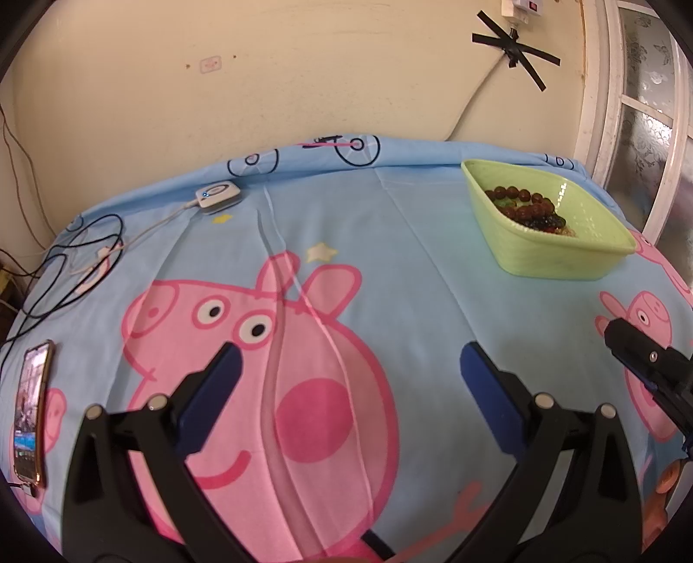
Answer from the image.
Q1. Work out how far the spot at (393, 408) is from the camera's viewpoint.
A: 0.276 m
B: 0.128 m
A1. B

Q2. Work out how far the blue cartoon-pig bedsheet seen at (390, 243) is from the camera's viewpoint.
A: 0.237 m
B: 0.339 m
C: 0.486 m
A2. A

Q3. Work out how far the spot at (345, 129) is from the camera's viewpoint.
A: 0.703 m
B: 0.377 m
A3. B

Q4. Work out how far the spot at (463, 87) is from the camera's viewpoint.
A: 0.157 m
B: 0.073 m
C: 0.339 m
A4. C

Q5. Work out how far the small white charger puck seen at (216, 195) is from the camera's viewpoint.
A: 1.554 m
B: 0.328 m
C: 0.150 m
D: 0.714 m
A5. B

Q6. Work out how far the spot at (250, 383) is from the camera's viewpoint.
A: 0.203 m
B: 0.141 m
C: 0.292 m
A6. B

Q7. distance from camera to the spot at (170, 275)?
A: 0.220 m
B: 0.402 m
A7. A

Q8. The spot at (379, 321) is less than 0.11 m from camera, true?
A: Yes
B: No
A8. B

